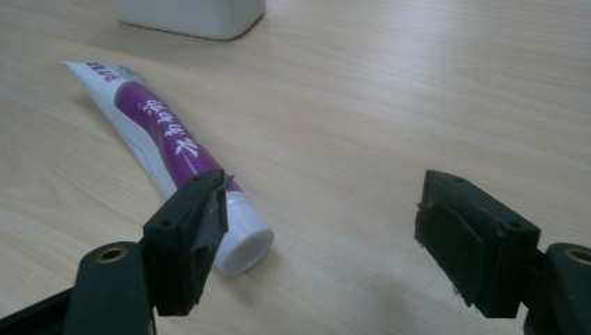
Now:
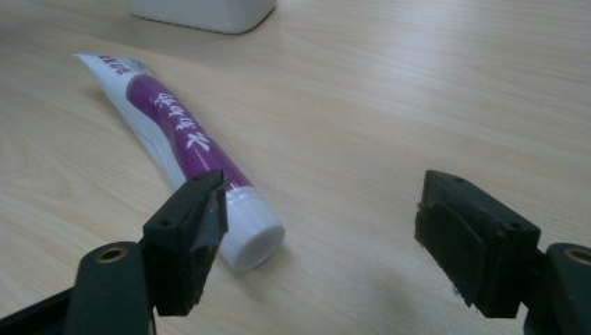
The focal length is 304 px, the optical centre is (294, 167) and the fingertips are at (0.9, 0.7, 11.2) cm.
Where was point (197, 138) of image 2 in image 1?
[185, 144]
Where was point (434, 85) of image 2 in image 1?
[420, 89]
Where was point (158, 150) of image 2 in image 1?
[147, 156]
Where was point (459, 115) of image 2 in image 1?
[444, 118]
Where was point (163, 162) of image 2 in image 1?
[152, 168]
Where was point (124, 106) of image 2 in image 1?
[113, 113]
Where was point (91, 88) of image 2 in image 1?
[79, 95]
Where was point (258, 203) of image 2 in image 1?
[247, 207]
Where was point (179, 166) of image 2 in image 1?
[168, 172]
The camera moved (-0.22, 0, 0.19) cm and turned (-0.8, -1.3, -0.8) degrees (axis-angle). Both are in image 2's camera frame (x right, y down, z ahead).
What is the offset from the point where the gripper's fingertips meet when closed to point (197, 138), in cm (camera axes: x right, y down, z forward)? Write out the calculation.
Same point in image 1: (185, 144)
Lens distortion: small
Corrected for the turn = (185, 144) rotated by (0.8, 1.3, 0.8) degrees = (193, 138)
Parallax in x = 193 - 197 = -4 px, too small to triangulate
Estimated depth ~ 14.0 cm
Right of the camera = (x - centre x) * depth / focal length = (197 - 294) * 14.0 / 304 = -4.5 cm
Down from the camera = (y - centre y) * depth / focal length = (138 - 167) * 14.0 / 304 = -1.3 cm
From the fingertips = (right, down, depth) - fingertips = (-4.5, -1.3, 14.0) - (0.9, 0.7, 11.2) = (-5.4, -2.0, 2.8) cm
Would closing now pinch that exact spot? no
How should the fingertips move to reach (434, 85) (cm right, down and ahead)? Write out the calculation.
Same point in image 1: (420, 89)
Lens distortion: small
Corrected for the turn = (420, 89) rotated by (0.8, 1.3, 0.8) degrees = (430, 86)
Parallax in x = 430 - 434 = -4 px, too small to triangulate
Estimated depth ~ 19.4 cm
Right of the camera = (x - centre x) * depth / focal length = (434 - 294) * 19.4 / 304 = 8.9 cm
Down from the camera = (y - centre y) * depth / focal length = (85 - 167) * 19.4 / 304 = -5.2 cm
From the fingertips = (right, down, depth) - fingertips = (8.9, -5.2, 19.4) - (0.9, 0.7, 11.2) = (8.0, -5.9, 8.2) cm
Would closing now pinch that exact spot? no
